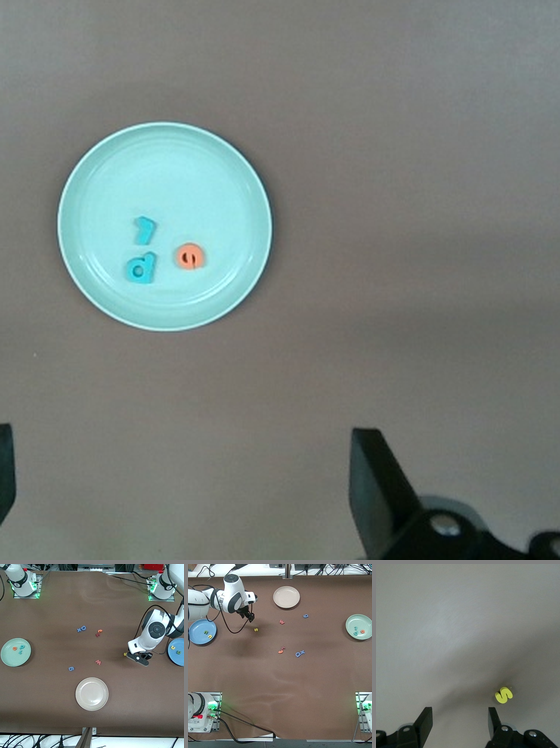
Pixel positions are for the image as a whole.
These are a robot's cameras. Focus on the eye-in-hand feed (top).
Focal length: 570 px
What is the separation between the fingertips and the green plate near x=98, y=166? Reply in plain English. Answer: 40.1 cm, roughly.
